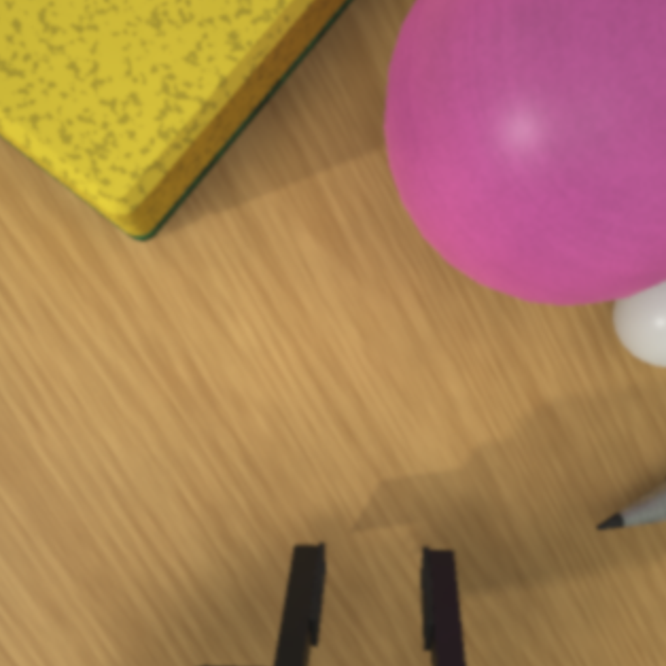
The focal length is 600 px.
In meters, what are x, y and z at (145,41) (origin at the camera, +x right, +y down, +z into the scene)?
(-0.028, -0.044, 0.096)

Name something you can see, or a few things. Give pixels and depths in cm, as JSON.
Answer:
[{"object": "ball", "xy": [597, 88], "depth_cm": 7.4}]

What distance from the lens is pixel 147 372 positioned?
124 millimetres

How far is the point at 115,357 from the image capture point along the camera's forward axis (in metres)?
0.123

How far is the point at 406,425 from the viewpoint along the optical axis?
13.3 cm

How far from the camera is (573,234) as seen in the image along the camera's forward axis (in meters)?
0.083

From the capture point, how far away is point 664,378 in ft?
0.477

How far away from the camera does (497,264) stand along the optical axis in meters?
0.095

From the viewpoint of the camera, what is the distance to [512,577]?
138 millimetres

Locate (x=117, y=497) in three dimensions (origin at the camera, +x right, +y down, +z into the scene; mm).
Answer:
(-43, 33, 123)

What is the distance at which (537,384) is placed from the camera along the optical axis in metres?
0.139
